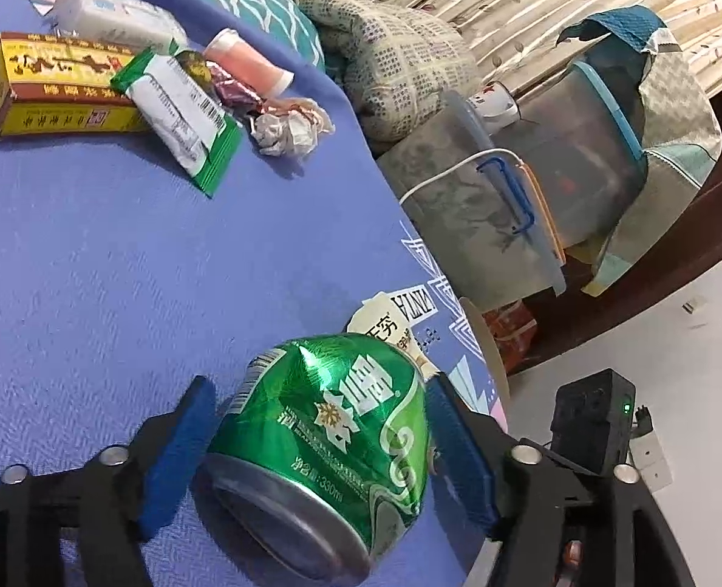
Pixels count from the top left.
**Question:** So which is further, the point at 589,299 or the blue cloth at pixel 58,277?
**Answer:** Looks like the point at 589,299.

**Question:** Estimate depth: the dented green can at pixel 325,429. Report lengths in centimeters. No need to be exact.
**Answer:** Roughly 11 centimeters from the viewpoint.

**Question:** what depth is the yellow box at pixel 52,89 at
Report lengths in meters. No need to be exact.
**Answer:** The camera is 0.10 meters from the yellow box at pixel 52,89.

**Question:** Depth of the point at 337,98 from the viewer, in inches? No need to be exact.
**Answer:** Approximately 20 inches.

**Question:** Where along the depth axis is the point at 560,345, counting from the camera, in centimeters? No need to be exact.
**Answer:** Depth: 140 centimeters.

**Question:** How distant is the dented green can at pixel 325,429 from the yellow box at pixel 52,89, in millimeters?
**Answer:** 173 millimeters

